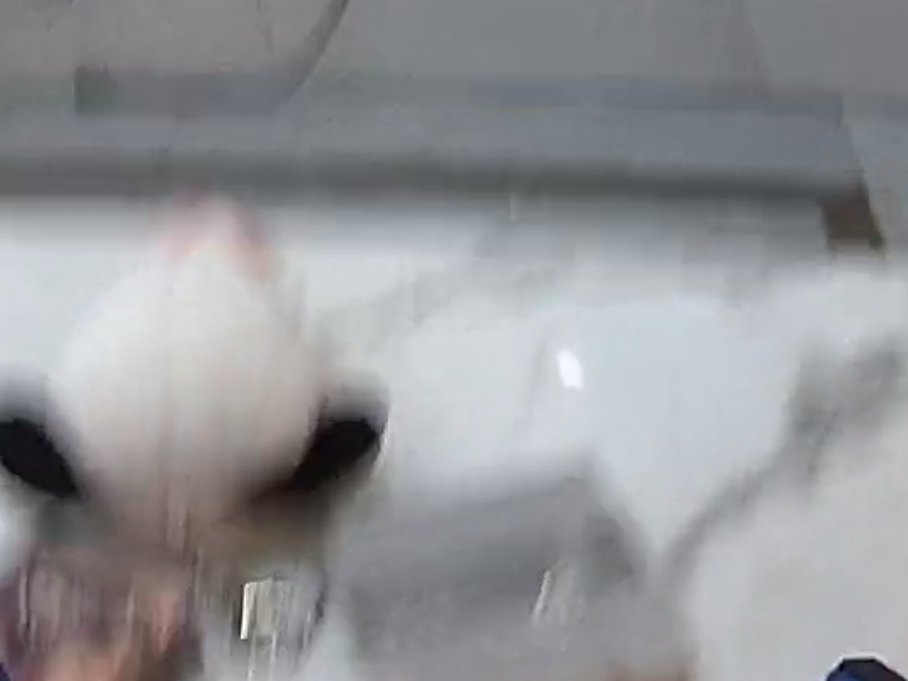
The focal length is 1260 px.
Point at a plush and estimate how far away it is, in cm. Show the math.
Position in the image: (194, 410)
Edges: (86, 508), (301, 320)
Span in the image = sqrt((301 - 86)^2 + (508 - 320)^2) = 286 px
Physical span ≈ 8.1 cm
Distance = focal length * physical span / span in the image = 1260 * 8.1 / 286 = 35.7 cm
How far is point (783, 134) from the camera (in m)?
1.391
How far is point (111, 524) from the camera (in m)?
0.342
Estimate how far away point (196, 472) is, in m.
0.334
